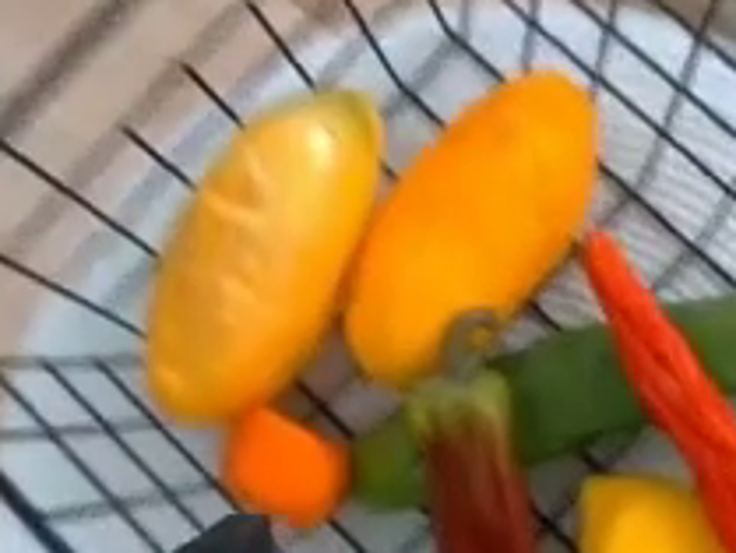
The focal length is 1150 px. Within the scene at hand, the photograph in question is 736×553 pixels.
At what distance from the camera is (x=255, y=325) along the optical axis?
0.347 m

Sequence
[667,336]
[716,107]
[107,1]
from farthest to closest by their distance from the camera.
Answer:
1. [107,1]
2. [716,107]
3. [667,336]

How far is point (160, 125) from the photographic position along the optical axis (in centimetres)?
44.1

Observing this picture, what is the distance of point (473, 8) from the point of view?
1.382 ft

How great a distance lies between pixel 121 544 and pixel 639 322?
0.659ft

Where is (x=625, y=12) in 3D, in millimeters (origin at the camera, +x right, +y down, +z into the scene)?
(93, -94, 413)

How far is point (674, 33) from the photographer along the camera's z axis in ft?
1.342

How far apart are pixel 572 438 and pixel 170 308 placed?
13.0 cm

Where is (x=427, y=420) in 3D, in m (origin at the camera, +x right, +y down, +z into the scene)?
(0.018, 0.042, 0.328)

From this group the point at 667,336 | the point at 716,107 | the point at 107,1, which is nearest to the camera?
the point at 667,336

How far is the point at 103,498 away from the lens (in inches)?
16.18

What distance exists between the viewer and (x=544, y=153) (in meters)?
0.351

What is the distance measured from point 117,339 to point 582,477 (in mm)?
175

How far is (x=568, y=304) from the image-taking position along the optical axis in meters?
0.394

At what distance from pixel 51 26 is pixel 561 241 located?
22.6 centimetres

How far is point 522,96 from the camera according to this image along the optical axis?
0.360 metres

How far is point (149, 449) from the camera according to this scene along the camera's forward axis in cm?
41.3

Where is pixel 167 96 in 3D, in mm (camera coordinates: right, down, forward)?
(-74, -67, 443)

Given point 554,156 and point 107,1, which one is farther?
point 107,1

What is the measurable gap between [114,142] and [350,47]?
0.096m

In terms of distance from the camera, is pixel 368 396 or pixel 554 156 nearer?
pixel 554 156
